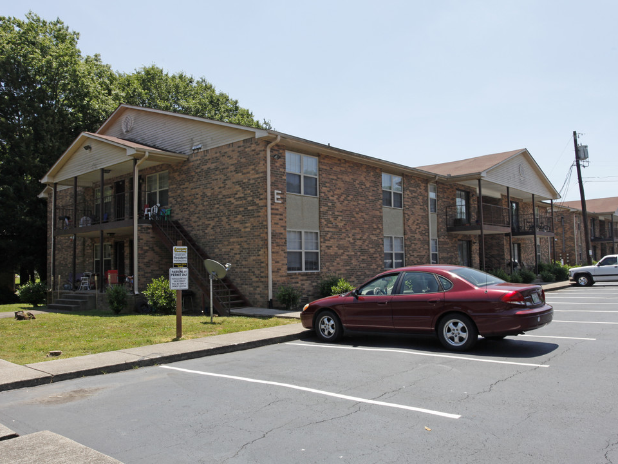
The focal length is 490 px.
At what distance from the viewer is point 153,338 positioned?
1032 centimetres

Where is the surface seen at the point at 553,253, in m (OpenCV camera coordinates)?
(19.03, 1.68, 39.05)

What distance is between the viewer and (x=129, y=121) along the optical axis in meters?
21.6

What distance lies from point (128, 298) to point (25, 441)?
42.5 ft

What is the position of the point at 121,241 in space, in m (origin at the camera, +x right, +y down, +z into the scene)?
(-8.27, 0.44, 21.66)

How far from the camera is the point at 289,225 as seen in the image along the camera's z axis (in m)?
16.6

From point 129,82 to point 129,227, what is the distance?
24405 mm

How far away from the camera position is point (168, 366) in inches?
319

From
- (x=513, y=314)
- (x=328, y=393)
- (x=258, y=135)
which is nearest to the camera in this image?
(x=328, y=393)

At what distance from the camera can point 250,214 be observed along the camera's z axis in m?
16.2

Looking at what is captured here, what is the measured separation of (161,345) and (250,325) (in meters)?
3.08

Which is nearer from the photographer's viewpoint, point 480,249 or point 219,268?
point 219,268

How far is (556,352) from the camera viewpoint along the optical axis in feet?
27.3

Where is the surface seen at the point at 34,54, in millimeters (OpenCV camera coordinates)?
(-16316, -10537, 28992)

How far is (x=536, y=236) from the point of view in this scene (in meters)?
29.6

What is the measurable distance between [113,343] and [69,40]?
30980mm

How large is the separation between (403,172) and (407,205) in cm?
151

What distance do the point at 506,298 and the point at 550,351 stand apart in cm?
128

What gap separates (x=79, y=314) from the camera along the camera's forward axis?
1661cm

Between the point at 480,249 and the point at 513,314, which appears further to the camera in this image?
the point at 480,249

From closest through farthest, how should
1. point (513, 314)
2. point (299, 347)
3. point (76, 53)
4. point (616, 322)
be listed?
1. point (513, 314)
2. point (299, 347)
3. point (616, 322)
4. point (76, 53)

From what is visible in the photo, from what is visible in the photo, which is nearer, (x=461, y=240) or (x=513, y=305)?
(x=513, y=305)

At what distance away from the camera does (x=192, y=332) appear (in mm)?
11218
